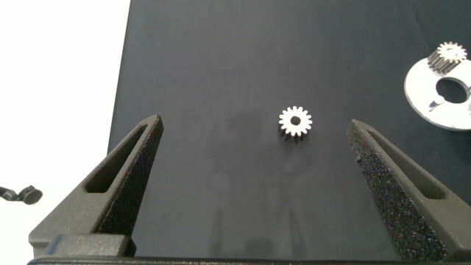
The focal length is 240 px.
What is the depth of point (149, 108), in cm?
43.6
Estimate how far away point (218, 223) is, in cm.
35.4
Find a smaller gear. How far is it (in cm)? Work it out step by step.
Position in the image: (295, 118)
Edges: (280, 121), (311, 121)
Apparent size = 311 - 280 = 31 px
Actual size ~ 4.9 cm
Distance from the camera = focal length * actual size / apparent size = 240 * 4.9 / 31 = 37.9 cm
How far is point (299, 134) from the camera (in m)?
0.362
